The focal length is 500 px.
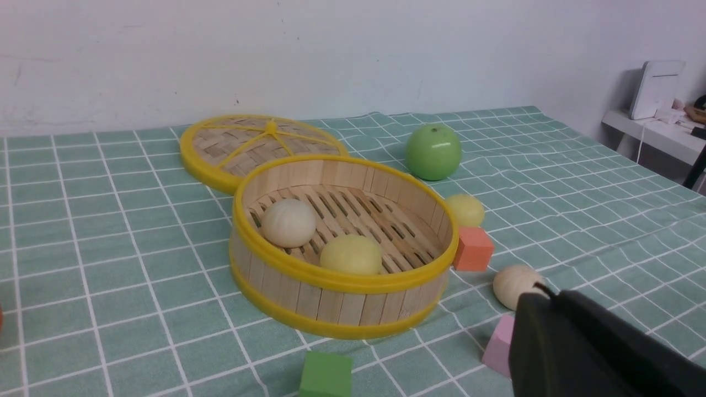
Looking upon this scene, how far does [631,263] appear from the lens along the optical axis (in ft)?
1.970

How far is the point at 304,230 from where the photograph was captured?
458 millimetres

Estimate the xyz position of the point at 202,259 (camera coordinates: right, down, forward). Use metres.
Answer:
(-0.145, 0.052, 0.474)

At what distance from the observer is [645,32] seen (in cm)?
115.9

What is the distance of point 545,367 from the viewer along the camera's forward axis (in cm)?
8.8

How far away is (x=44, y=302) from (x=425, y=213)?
35.4 centimetres

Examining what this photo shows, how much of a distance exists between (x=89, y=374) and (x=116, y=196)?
23.7 cm

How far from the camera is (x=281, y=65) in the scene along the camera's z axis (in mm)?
741

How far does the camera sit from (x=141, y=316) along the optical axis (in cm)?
40.0

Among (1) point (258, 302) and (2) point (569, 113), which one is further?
(2) point (569, 113)

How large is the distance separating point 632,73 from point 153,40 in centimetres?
111.1

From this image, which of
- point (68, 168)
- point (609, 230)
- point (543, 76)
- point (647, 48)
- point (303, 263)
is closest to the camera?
point (303, 263)

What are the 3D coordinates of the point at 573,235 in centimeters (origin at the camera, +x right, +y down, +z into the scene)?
(27.8, 4.0, 63.7)

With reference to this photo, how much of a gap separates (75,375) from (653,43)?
4.427ft

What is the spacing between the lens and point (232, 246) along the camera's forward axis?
45.3cm

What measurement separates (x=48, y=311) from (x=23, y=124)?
330 mm

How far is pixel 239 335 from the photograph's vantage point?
1.324 feet

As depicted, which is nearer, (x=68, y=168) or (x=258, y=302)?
(x=258, y=302)

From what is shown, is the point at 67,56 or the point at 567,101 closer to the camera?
the point at 67,56

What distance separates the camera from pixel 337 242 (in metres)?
0.435

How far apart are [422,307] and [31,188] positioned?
1.370ft

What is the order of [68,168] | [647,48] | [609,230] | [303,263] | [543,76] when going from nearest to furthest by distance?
1. [303,263]
2. [68,168]
3. [609,230]
4. [543,76]
5. [647,48]

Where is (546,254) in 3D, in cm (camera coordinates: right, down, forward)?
(22.5, 5.8, 58.5)
